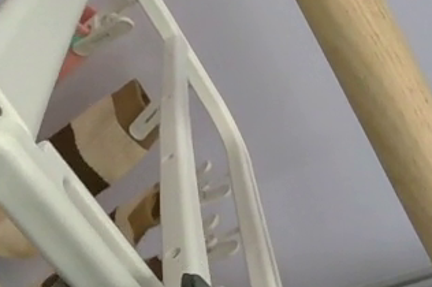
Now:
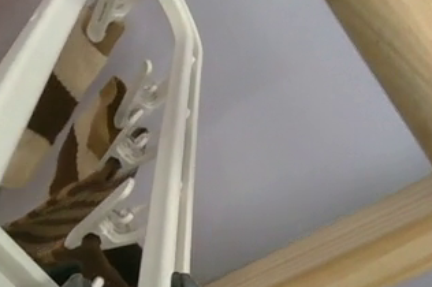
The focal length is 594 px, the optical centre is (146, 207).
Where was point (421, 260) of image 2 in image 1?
out of view
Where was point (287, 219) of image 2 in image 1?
out of view
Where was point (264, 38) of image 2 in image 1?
[297, 127]
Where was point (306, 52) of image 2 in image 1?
[334, 144]
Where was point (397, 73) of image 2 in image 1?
out of view
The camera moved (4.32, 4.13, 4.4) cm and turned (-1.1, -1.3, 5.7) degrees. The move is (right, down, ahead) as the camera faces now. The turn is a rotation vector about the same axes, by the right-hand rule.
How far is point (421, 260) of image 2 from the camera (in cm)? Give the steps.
In image 1: out of view, so can't triangulate
Depth by eye: about 18.8 cm
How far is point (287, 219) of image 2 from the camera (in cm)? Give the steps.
In image 1: out of view, so can't triangulate
Depth by eye: about 54.9 cm
